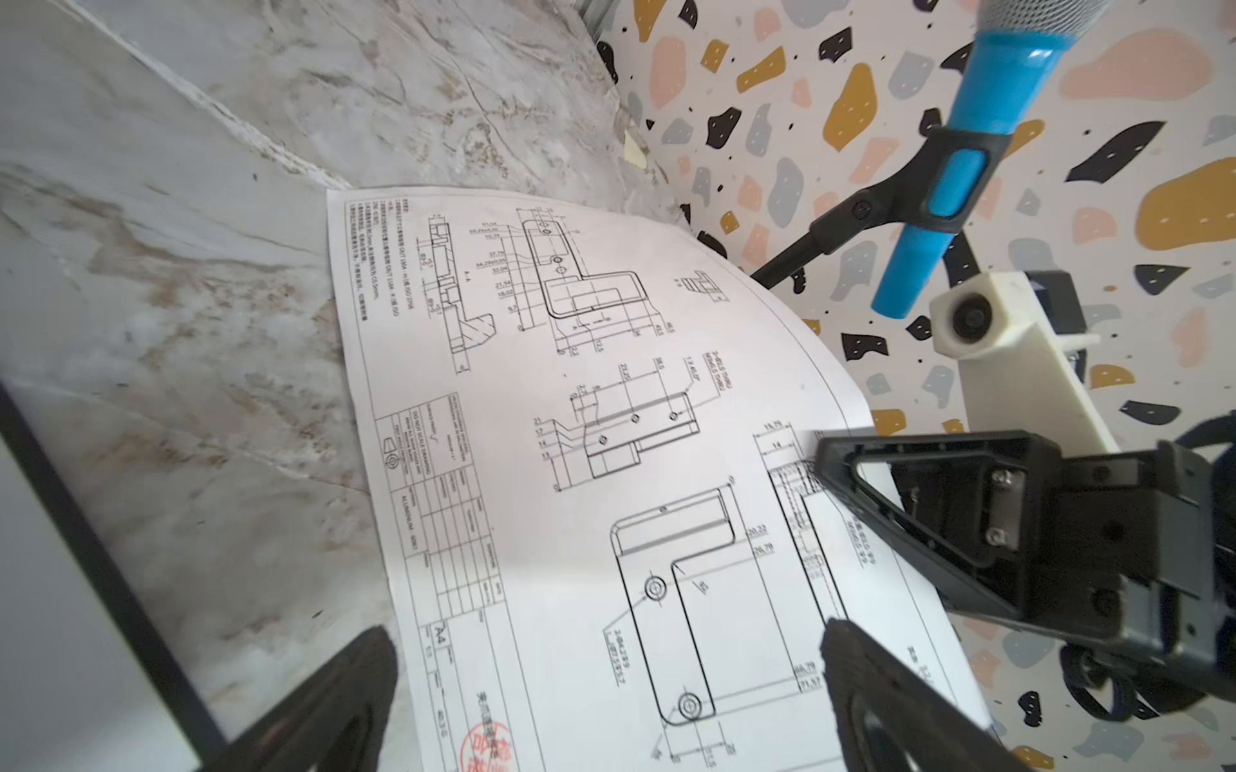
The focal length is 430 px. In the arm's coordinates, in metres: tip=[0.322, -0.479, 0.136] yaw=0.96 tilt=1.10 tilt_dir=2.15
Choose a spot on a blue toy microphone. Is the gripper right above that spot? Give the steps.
Blue toy microphone: at (1027, 30)
Spot straight below the gripper: (465, 660)
Error right in the picture ~ 0.136 m
Error up in the picture ~ 0.224 m
Picture right, in the arm's axes = (cos(yaw), sin(yaw)) = (cos(0.96), sin(0.96)) = (0.574, 0.819)
Picture up, in the arm's axes = (-sin(yaw), cos(yaw)) = (-0.819, 0.574)
Move = error right * picture right + error up * picture up = 0.136 * (0.574, 0.819) + 0.224 * (-0.819, 0.574) = (-0.105, 0.240) m
Goal = tip + move = (0.322, -0.479) + (-0.105, 0.240) = (0.217, -0.239) m
Distance to move = sqrt((-0.105)**2 + 0.240**2) = 0.262 m
Lined up (within 0.02 m)? 0.262 >= 0.02, so no
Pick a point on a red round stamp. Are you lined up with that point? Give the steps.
Red round stamp: at (491, 738)
Spot straight below the gripper: (465, 660)
Error right in the picture ~ 0.012 m
Error up in the picture ~ -0.022 m
Picture right, in the arm's axes = (cos(yaw), sin(yaw)) = (cos(0.96), sin(0.96)) = (0.574, 0.819)
Picture up, in the arm's axes = (-sin(yaw), cos(yaw)) = (-0.819, 0.574)
Move = error right * picture right + error up * picture up = 0.012 * (0.574, 0.819) + (-0.022) * (-0.819, 0.574) = (0.025, -0.003) m
Goal = tip + move = (0.322, -0.479) + (0.025, -0.003) = (0.347, -0.482) m
Distance to move = sqrt(0.025**2 + (-0.003)**2) = 0.025 m
Lined up (within 0.02 m)? 0.025 >= 0.02, so no
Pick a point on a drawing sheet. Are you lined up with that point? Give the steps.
Drawing sheet: at (594, 395)
Spot straight below the gripper: (465, 660)
Error right in the picture ~ 0.025 m
Error up in the picture ~ 0.090 m
Picture right, in the arm's axes = (cos(yaw), sin(yaw)) = (cos(0.96), sin(0.96)) = (0.574, 0.819)
Picture up, in the arm's axes = (-sin(yaw), cos(yaw)) = (-0.819, 0.574)
Move = error right * picture right + error up * picture up = 0.025 * (0.574, 0.819) + 0.090 * (-0.819, 0.574) = (-0.059, 0.072) m
Goal = tip + move = (0.322, -0.479) + (-0.059, 0.072) = (0.263, -0.407) m
Distance to move = sqrt((-0.059)**2 + 0.072**2) = 0.093 m
Lined up (within 0.02 m)? 0.093 >= 0.02, so no
